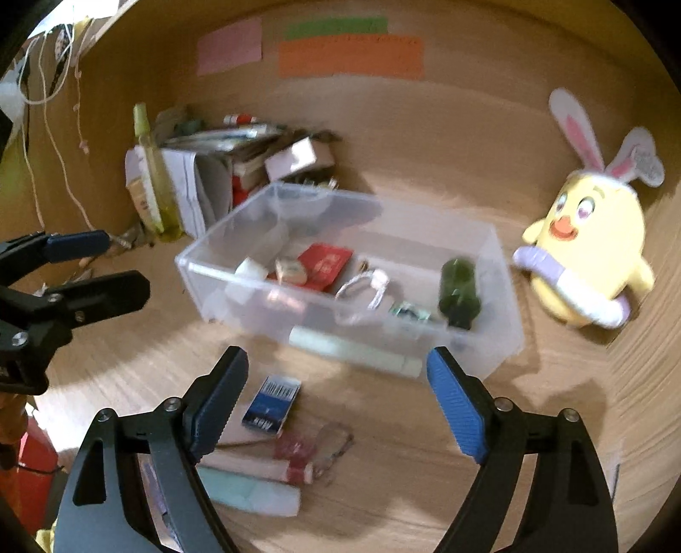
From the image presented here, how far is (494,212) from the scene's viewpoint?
313mm

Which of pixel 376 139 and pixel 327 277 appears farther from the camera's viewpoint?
pixel 376 139

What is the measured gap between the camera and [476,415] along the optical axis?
6.4 cm

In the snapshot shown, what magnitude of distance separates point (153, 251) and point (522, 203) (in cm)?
54.0

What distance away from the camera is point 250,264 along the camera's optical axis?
0.728ft

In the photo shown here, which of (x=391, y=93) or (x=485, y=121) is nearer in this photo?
(x=485, y=121)

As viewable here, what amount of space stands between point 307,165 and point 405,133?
137 mm

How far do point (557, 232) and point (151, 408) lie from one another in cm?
41.9

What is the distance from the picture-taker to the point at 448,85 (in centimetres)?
23.3

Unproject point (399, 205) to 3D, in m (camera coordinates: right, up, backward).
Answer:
(0.066, 0.079, -0.258)

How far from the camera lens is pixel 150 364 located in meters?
0.19

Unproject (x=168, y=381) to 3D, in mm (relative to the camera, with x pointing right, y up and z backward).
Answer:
(-145, -86, -183)

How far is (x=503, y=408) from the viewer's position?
0.06 m

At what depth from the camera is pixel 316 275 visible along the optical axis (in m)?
0.26

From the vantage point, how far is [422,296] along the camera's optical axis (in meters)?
0.26

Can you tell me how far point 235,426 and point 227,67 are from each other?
0.50m

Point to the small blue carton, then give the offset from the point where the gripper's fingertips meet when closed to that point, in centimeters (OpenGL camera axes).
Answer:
(273, 406), offset (-4.4, -4.9, -3.3)

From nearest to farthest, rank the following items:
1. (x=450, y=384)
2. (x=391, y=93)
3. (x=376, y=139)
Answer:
(x=450, y=384), (x=391, y=93), (x=376, y=139)

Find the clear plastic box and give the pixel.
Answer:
(502,272)
